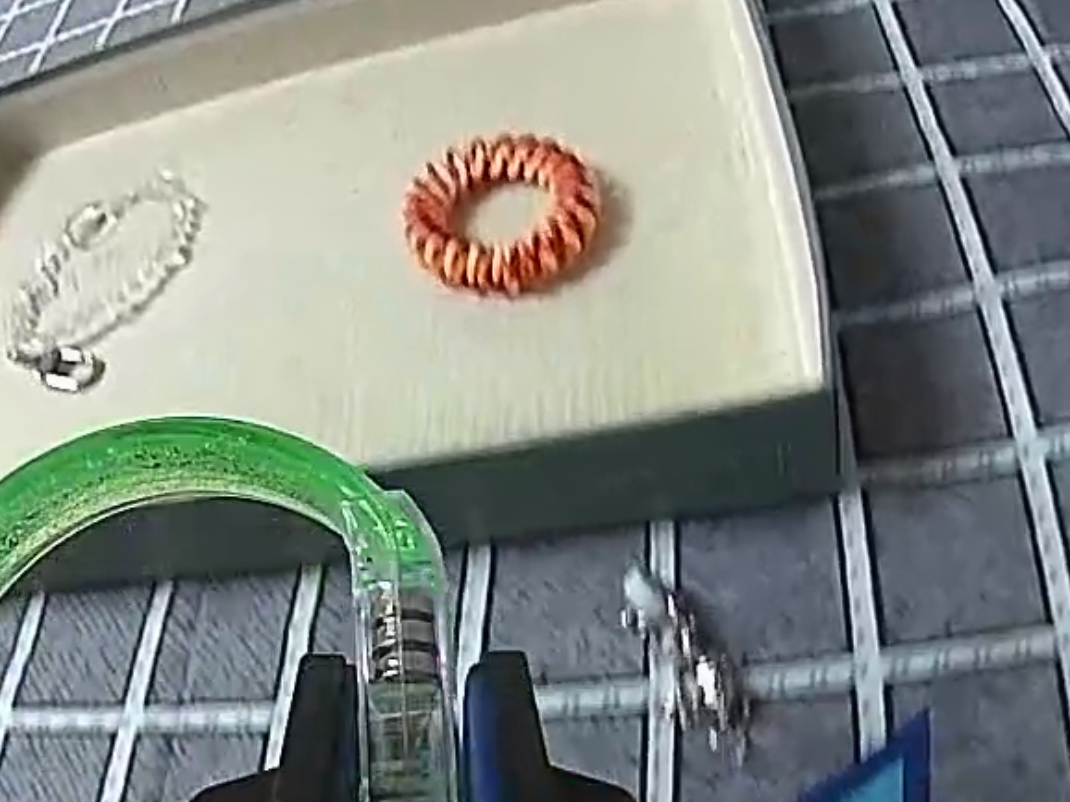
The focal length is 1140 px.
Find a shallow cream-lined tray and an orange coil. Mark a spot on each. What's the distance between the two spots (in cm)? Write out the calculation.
Shallow cream-lined tray: pixel (641, 439), depth: about 20.9 cm
Orange coil: pixel (467, 173), depth: about 30.9 cm
Offset in the image plane: about 7.5 cm
Depth offset = 30.9 - 20.9 = 10.0 cm
Distance = sqrt(offset in the image plane^2 + depth offset^2) = sqrt(7.5^2 + 10.0^2) = 12.5 cm
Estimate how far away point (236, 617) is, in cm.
25.5
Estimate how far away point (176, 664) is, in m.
0.25
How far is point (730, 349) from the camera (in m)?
0.25
